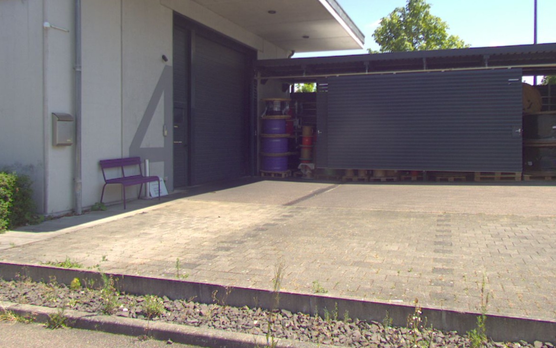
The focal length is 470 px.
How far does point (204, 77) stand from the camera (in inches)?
510

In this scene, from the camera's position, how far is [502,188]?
37.3 ft

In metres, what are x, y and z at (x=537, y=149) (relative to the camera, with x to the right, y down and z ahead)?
(7.11, -0.65, 12.72)

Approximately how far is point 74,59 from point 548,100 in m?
14.7

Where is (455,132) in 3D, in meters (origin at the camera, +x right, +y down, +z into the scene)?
(4.92, -1.11, 12.83)

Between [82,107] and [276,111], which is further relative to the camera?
[276,111]

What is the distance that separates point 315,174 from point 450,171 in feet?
13.7

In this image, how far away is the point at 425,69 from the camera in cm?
1582

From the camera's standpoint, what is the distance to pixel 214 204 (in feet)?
29.5

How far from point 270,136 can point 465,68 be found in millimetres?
6200

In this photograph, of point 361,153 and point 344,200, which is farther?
point 361,153

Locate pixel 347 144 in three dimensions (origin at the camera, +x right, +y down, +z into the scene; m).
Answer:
(2.07, -0.84, 13.94)

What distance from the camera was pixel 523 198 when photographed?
9.35 meters

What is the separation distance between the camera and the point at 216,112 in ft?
45.0

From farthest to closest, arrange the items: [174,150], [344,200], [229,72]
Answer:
1. [229,72]
2. [174,150]
3. [344,200]

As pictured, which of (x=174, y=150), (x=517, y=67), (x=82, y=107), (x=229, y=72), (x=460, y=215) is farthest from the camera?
(x=229, y=72)

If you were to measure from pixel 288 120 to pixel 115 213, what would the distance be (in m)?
8.89

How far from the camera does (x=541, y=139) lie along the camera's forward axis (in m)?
12.6

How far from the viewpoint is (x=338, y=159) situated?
14013 mm

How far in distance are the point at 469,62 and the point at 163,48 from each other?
373 inches

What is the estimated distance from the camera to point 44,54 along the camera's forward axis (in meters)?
7.34

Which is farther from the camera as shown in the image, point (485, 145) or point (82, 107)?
point (485, 145)

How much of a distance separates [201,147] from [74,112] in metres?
5.29
